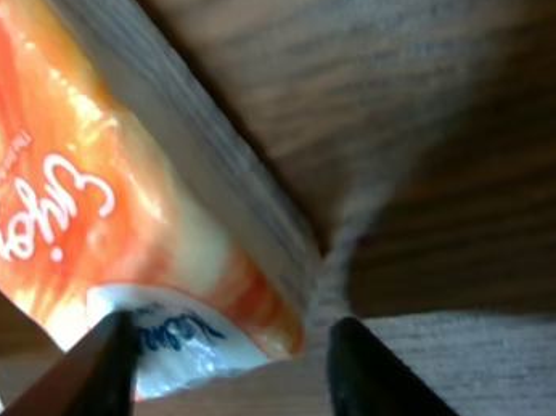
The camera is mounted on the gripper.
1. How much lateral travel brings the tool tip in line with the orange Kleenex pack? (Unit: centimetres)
left by 2.2 centimeters
